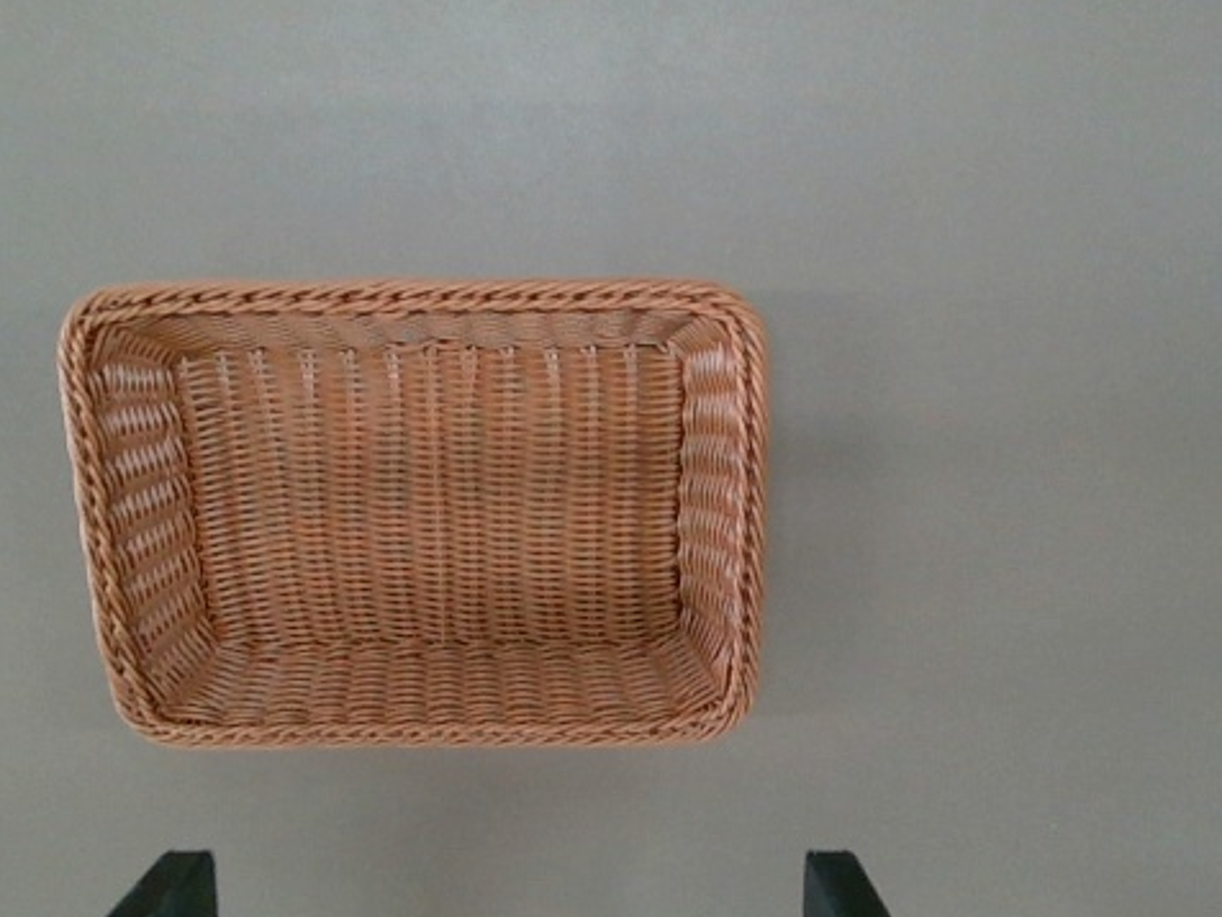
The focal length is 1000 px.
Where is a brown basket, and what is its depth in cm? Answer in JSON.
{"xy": [394, 512], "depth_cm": 56.0}
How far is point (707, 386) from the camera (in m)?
0.520
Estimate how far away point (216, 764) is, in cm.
60.2
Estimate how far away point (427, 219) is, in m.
0.522
